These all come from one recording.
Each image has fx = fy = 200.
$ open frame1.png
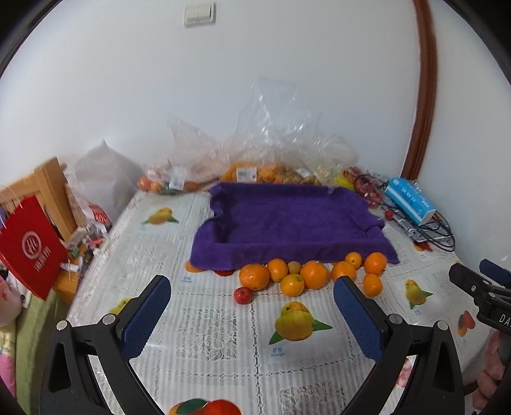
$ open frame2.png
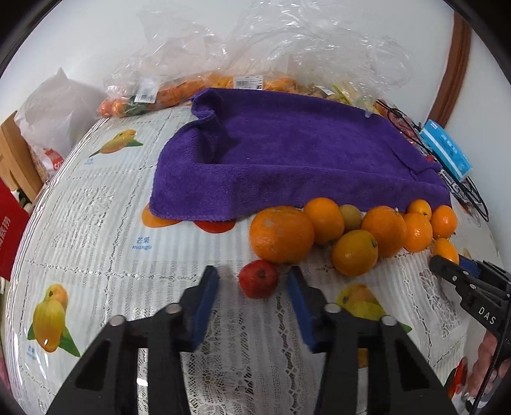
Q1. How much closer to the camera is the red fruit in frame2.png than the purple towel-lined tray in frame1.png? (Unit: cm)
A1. 29.5

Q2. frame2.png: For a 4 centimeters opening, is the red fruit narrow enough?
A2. yes

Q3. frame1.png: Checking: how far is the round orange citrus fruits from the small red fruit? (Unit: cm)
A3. 10.5

